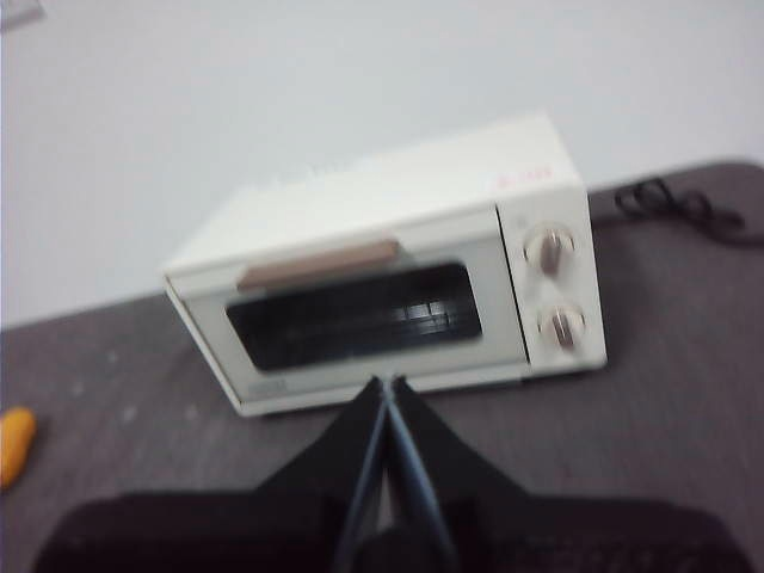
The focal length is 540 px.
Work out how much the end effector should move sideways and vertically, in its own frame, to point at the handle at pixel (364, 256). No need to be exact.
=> 0.02 metres left / 0.06 metres down.
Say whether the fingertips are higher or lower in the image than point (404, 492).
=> Higher.
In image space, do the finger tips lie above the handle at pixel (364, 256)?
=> No.
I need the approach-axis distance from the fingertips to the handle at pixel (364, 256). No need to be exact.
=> 0.28 metres.
